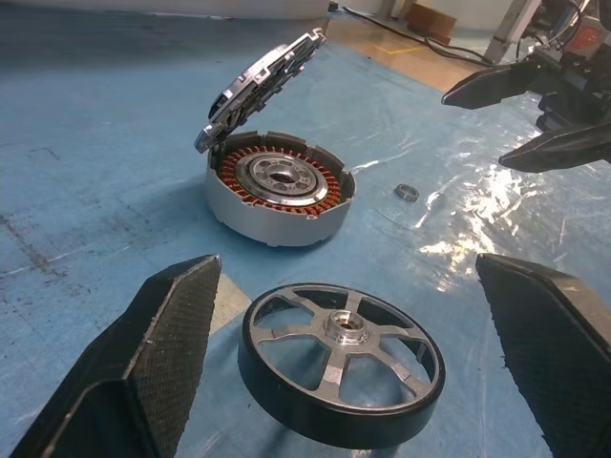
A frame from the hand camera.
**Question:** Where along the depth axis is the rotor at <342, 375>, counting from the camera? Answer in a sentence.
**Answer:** In this image, the depth of the rotor at <342, 375> is roughly 0.135 m.

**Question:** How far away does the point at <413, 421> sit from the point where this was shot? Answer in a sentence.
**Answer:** From the lens, the point at <413, 421> is about 0.129 m away.

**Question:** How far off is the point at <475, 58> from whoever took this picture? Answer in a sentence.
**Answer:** The distance from the camera to the point at <475, 58> is 0.964 m.

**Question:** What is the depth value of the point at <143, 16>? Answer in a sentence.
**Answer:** The camera sees the point at <143, 16> at a depth of 0.549 m.

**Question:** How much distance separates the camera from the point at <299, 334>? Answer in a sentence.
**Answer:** The point at <299, 334> lies at roughly 0.149 m from the camera.

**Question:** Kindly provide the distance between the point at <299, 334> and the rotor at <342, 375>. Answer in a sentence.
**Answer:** The distance from the point at <299, 334> to the rotor at <342, 375> is 0.024 m.

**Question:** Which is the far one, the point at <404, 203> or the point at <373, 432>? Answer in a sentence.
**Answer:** Between the point at <404, 203> and the point at <373, 432>, the greater distance from the camera belongs to the point at <404, 203>.

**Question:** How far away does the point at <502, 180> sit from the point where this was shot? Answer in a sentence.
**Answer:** The photo places the point at <502, 180> at a depth of 0.402 m.

